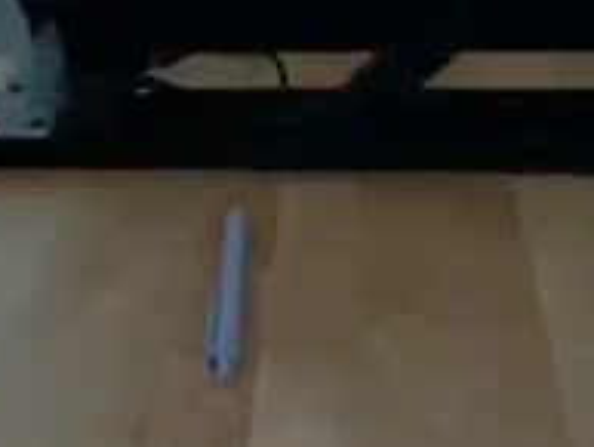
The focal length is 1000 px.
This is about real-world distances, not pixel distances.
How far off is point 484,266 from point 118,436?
21.4 centimetres

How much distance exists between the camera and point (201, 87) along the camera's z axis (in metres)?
0.679

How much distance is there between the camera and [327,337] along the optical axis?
466 mm

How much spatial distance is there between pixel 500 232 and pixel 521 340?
95 millimetres

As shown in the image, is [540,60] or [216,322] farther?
[540,60]

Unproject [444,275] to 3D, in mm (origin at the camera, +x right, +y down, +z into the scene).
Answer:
(73, 27, 510)

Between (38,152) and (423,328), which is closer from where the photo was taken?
(423,328)

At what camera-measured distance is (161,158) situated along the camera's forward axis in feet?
2.009

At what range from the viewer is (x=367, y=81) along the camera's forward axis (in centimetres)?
62.5

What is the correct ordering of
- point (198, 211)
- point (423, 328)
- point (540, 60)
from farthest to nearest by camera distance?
1. point (540, 60)
2. point (198, 211)
3. point (423, 328)

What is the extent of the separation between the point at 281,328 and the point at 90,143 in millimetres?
208

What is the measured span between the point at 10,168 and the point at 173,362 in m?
0.232

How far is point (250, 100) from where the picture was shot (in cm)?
65.0

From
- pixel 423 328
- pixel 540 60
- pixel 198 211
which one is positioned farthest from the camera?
pixel 540 60

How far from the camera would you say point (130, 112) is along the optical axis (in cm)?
64.1

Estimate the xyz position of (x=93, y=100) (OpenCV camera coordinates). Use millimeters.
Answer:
(-132, -79, 650)

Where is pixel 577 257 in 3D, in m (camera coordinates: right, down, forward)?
(0.142, 0.018, 0.524)

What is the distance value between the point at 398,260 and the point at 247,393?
0.424 feet

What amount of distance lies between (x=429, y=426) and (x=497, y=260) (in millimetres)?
135

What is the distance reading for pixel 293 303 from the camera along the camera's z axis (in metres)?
0.489

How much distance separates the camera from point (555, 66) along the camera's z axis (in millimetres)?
700

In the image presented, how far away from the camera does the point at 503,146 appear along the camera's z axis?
0.600 metres
